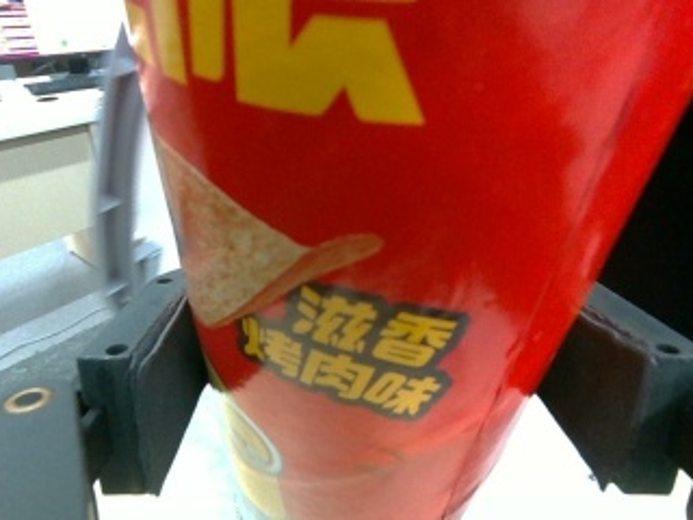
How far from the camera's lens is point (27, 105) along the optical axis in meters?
1.342

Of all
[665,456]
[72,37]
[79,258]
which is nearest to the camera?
[665,456]

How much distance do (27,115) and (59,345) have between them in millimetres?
720

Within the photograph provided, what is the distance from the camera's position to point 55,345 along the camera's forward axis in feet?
4.868

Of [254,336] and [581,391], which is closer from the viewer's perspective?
[254,336]

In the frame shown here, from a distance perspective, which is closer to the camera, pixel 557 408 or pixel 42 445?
pixel 42 445

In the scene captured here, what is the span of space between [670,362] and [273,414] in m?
0.058

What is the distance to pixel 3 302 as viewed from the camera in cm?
166.4

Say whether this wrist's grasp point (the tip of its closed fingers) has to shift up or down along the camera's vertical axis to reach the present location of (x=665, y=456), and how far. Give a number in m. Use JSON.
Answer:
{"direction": "down", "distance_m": 0.023}

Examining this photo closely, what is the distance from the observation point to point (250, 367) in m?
0.063

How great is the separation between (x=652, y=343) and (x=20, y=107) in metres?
1.653

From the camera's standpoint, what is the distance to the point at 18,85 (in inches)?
58.61

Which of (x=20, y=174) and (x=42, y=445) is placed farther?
(x=20, y=174)

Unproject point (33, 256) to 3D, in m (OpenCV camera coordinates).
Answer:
(-1.331, -0.014, 1.933)

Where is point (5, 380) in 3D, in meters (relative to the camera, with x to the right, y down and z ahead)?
(-1.017, 0.359, 1.348)

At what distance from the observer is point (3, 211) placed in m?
1.306

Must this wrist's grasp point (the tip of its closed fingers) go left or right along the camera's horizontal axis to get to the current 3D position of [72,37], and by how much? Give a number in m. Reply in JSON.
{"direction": "left", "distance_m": 0.949}

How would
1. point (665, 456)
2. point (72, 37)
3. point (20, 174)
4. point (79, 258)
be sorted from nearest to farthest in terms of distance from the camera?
1. point (665, 456)
2. point (20, 174)
3. point (72, 37)
4. point (79, 258)

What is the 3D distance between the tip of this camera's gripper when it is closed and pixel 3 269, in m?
2.223

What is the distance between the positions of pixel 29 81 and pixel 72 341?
0.885 metres

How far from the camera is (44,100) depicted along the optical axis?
54.23 inches

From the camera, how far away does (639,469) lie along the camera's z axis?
0.247 feet

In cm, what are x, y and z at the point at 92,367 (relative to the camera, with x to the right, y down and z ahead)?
(-3.7, 1.5, 6.6)

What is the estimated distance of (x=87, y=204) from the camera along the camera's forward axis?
1497 millimetres

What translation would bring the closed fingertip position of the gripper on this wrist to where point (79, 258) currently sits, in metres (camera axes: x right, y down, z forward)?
(-1.135, -0.012, 1.818)

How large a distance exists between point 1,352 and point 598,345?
1.805 m

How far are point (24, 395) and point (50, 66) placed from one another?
191.4 cm
